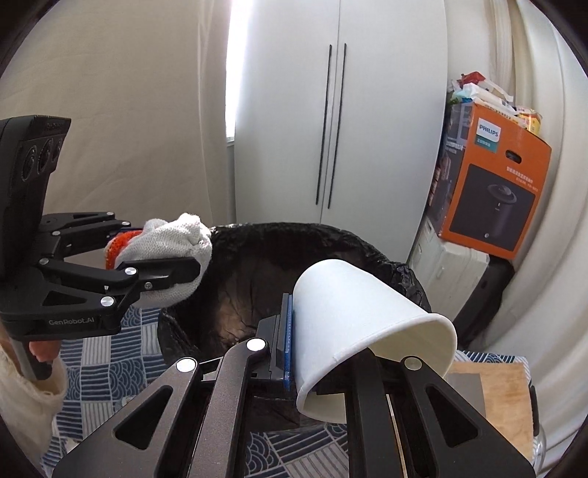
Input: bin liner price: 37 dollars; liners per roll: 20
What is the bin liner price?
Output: 37 dollars
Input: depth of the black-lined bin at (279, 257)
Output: 327 mm
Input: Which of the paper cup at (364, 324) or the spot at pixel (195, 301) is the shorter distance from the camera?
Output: the paper cup at (364, 324)
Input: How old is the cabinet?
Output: Can't tell from the photo.
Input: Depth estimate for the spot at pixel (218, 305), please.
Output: 300 mm
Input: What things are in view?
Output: There are black grippers, a white cup, a crumpled whitish cloth, a black-lined bin, a tall cabinet, curtains, a Philips box and a blue patterned floor covering.
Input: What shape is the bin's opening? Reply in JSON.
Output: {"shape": "round"}
